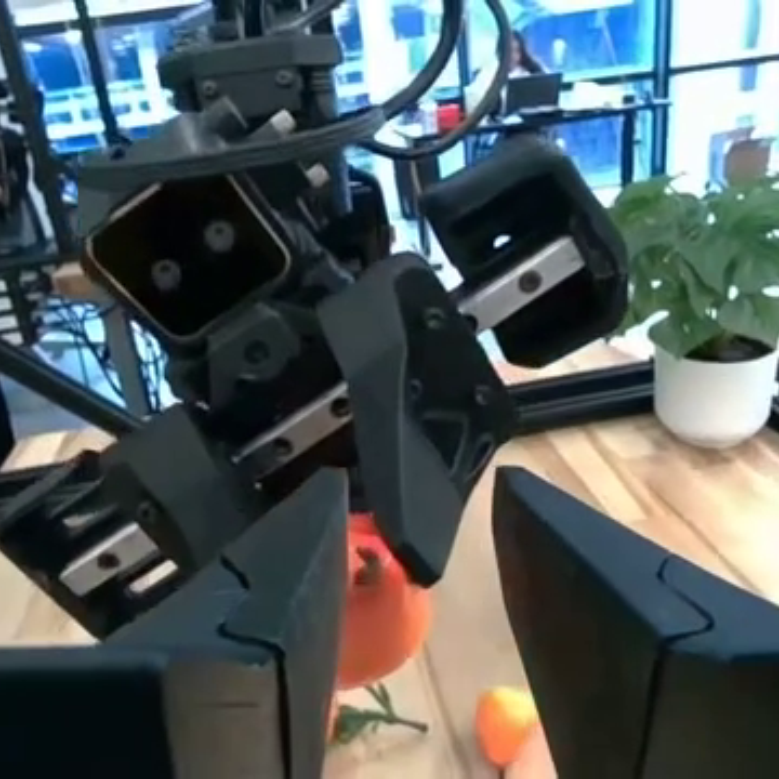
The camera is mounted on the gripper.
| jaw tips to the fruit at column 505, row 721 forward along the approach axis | 7 inches |
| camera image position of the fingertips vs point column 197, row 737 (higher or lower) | higher |
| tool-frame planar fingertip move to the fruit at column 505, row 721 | right 2 inches / down 9 inches |
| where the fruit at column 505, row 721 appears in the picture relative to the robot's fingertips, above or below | below |
